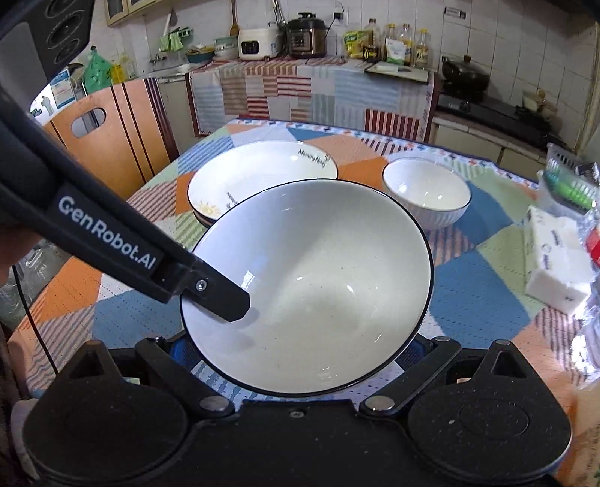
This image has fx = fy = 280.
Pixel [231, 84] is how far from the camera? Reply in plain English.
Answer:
The camera sees pixel [231, 84] at a depth of 128.0 cm.
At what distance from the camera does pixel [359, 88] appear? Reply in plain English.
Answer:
Pixel [359, 88] lies at roughly 105.0 cm from the camera.
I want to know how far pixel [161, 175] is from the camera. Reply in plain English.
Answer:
Pixel [161, 175] has a depth from the camera of 49.0 cm.
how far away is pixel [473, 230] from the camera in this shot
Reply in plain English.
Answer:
Pixel [473, 230] is at a depth of 33.6 cm.
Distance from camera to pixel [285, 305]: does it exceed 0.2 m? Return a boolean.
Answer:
false
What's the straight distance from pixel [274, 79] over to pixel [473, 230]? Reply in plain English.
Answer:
A straight line from pixel [274, 79] to pixel [473, 230] would be 125.1 cm long.
